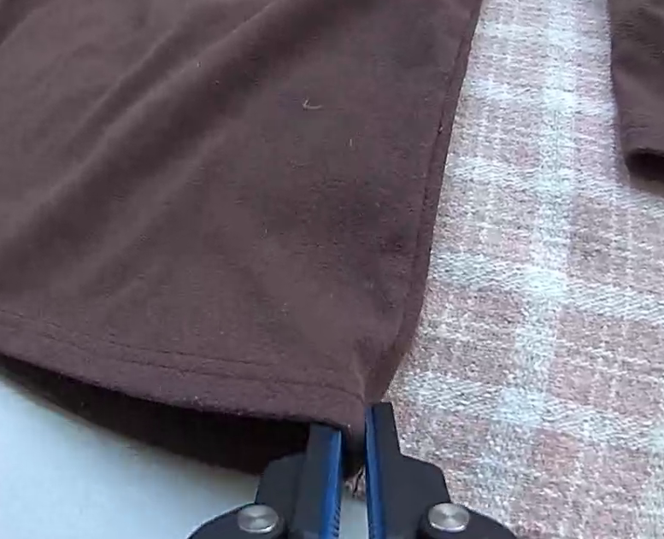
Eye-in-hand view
point (3, 424) observed depth ... 0.186 metres
nearer the camera, point (478, 321) or point (161, 40) ... point (478, 321)
point (223, 483)/point (312, 508) farther from lens ... point (223, 483)
